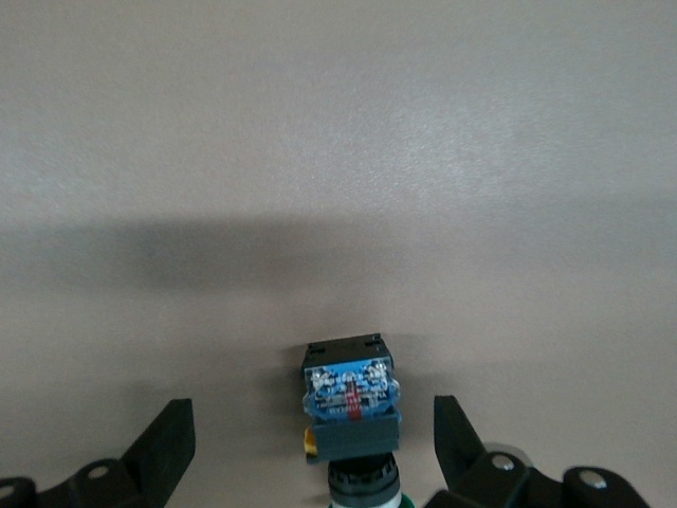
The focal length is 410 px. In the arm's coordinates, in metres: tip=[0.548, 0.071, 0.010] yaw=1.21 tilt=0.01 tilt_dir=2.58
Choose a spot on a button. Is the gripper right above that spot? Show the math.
Button: pixel (350, 409)
Going straight down, the gripper lands at: (314, 404)
Offset right in the picture ≈ 0.014 m
Offset up in the picture ≈ 0.008 m
Picture right, in the arm's axes = (cos(yaw), sin(yaw)) = (cos(1.21), sin(1.21)) = (0.353, 0.936)
Picture up, in the arm's axes = (-sin(yaw), cos(yaw)) = (-0.936, 0.353)
Move = offset right * picture right + offset up * picture up = 0.014 * (0.353, 0.936) + 0.008 * (-0.936, 0.353) = (-0.003, 0.016) m
Goal = tip + move = (0.548, 0.071) + (-0.003, 0.016) = (0.545, 0.087) m
Distance to move = sqrt((-0.003)^2 + 0.016^2) = 0.016 m
Lined up (within 0.02 m)? 0.016 < 0.02, so yes
